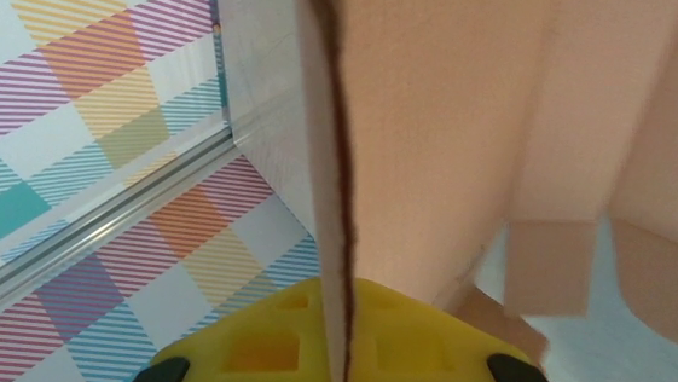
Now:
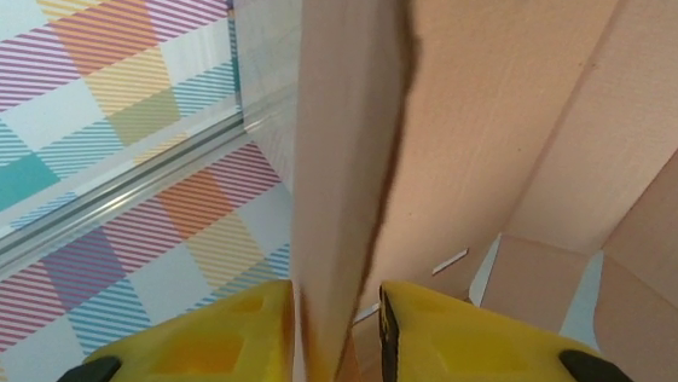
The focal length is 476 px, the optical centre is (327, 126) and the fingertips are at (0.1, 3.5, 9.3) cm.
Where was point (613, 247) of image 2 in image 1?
[616, 209]
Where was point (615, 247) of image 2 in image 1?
[618, 208]
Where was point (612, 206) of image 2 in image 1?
[603, 167]
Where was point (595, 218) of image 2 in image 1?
[590, 182]
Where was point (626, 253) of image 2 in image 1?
[634, 211]
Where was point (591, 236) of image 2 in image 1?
[592, 202]
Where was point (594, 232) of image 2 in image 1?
[594, 198]
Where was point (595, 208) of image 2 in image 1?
[588, 172]
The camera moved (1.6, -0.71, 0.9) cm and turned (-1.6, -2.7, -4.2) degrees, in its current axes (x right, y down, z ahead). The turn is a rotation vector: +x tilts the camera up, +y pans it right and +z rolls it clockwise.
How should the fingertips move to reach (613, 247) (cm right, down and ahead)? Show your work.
In image 1: (616, 209)
Lens distortion: small
With the camera's turn undone = (616, 209) rotated by (1.6, 2.7, 4.2) degrees = (639, 220)
Shift in y = 220 - 247 = -27 px
Pixels from centre = 220 - 126 = 94 px
Depth = (focal length * move down - pixels from centre * move ahead) / shift = (476 * (-0.71) - 94 * 0.9) / (-27) = (-337.96 - 84.6) / (-27) = -422.56 / (-27) = 15.7 cm
Right of the camera = (x - centre x) * depth / focal length = (613 - 327) * 15.7 / 476 = 9.4 cm
Down from the camera = (y - centre y) * depth / focal length = (247 - 126) * 15.7 / 476 = 4.0 cm
From the fingertips = (right, down, depth) - fingertips = (9.4, 4.0, 15.7) - (0.1, 3.5, 9.3) = (9.3, 0.5, 6.4) cm
Would closing now pinch that exact spot? no
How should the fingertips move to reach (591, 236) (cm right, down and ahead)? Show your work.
In image 1: (592, 202)
Lens distortion: small
With the camera's turn undone = (592, 202) rotated by (1.6, 2.7, 4.2) degrees = (615, 211)
Shift in y = 211 - 236 = -25 px
Pixels from centre = 211 - 126 = 85 px
Depth = (focal length * move down - pixels from centre * move ahead) / shift = (476 * (-0.71) - 85 * 0.9) / (-25) = (-337.96 - 76.5) / (-25) = -414.46 / (-25) = 16.6 cm
Right of the camera = (x - centre x) * depth / focal length = (591 - 327) * 16.6 / 476 = 9.2 cm
Down from the camera = (y - centre y) * depth / focal length = (236 - 126) * 16.6 / 476 = 3.8 cm
From the fingertips = (right, down, depth) - fingertips = (9.2, 3.8, 16.6) - (0.1, 3.5, 9.3) = (9.1, 0.3, 7.3) cm
Would closing now pinch that exact spot? no
